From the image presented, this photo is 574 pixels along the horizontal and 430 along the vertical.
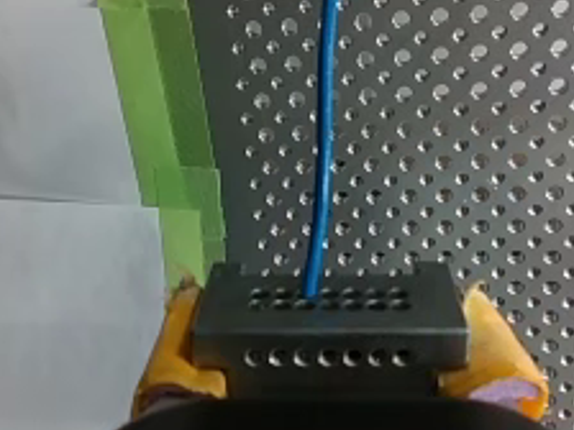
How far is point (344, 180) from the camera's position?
0.444 meters

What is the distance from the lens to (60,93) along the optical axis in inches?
18.02

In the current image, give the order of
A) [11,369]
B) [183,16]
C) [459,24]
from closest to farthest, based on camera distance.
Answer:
[459,24] < [183,16] < [11,369]

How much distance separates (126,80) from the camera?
445mm

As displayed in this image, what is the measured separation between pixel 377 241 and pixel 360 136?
6.6 centimetres

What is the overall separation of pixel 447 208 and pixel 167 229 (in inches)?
6.73

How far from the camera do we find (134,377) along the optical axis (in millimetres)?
539

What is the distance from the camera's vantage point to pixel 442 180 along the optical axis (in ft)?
1.421

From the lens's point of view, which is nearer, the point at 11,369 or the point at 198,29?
the point at 198,29

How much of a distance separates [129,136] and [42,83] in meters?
0.059

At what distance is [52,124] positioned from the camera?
1.532ft

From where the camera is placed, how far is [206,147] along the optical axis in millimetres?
453

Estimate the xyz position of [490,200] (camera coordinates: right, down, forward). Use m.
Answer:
(0.115, -0.008, 0.433)

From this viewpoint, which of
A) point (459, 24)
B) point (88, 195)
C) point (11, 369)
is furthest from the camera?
point (11, 369)

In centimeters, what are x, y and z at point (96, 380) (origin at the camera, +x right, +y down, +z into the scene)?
(-13.4, 11.6, 55.0)

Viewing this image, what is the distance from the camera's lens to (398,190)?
441 mm

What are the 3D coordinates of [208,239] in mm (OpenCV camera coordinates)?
(-48, 15, 478)

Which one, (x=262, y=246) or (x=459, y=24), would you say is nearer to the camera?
(x=459, y=24)

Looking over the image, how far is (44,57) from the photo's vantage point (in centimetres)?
45.0

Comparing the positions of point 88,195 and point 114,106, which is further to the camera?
point 88,195

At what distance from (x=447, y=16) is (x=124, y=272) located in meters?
0.257

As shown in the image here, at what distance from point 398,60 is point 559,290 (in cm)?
16.6

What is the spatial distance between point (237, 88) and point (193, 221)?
0.090 meters
